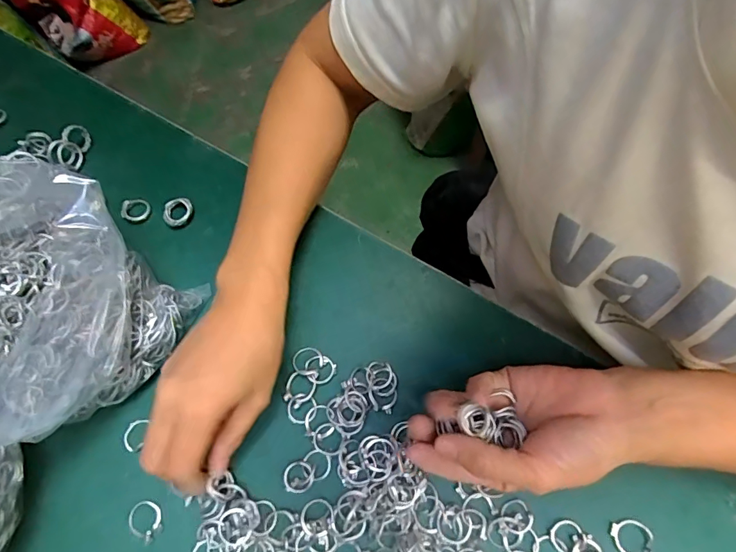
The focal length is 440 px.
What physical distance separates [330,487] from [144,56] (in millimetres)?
1438

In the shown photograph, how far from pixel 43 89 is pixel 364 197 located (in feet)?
2.72

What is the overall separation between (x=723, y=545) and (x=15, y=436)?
43.3cm

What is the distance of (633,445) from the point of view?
9.26 inches

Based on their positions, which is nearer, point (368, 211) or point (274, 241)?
point (274, 241)

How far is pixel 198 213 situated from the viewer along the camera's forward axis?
1.211 ft

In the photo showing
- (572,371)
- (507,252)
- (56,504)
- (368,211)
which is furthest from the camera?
(368,211)

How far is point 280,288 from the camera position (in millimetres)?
287

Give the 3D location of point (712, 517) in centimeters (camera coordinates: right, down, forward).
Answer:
(22.0, 15.4, 28.5)

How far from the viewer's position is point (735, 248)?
0.20 m

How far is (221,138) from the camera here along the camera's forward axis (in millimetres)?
1252

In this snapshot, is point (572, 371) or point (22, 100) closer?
point (572, 371)

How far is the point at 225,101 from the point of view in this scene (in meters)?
1.33

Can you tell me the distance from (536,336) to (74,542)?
1.121 feet

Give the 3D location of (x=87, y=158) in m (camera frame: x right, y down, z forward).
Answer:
(-0.248, -0.104, 0.394)

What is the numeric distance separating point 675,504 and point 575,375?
0.397 ft

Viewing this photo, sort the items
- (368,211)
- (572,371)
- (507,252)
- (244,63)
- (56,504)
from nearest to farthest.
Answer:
(572,371), (56,504), (507,252), (368,211), (244,63)

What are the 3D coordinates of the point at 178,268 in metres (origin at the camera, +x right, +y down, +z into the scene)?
(-0.151, -0.006, 0.355)

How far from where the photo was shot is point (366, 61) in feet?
0.97

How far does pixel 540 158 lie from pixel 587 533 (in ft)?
0.77

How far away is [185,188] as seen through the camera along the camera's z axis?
376mm

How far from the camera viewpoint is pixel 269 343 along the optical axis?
0.899ft

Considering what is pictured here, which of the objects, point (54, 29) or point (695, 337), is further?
point (54, 29)
